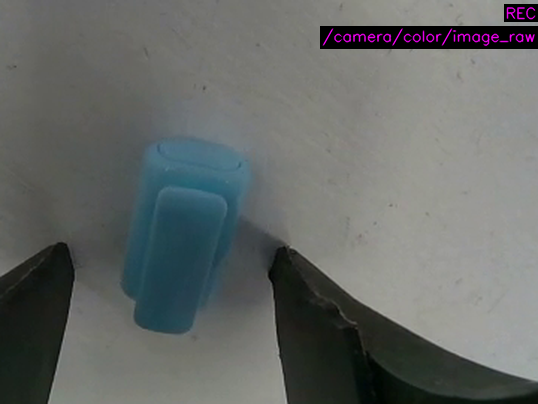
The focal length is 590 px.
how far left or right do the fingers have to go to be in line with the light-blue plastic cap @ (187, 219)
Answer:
right: 0.5 cm
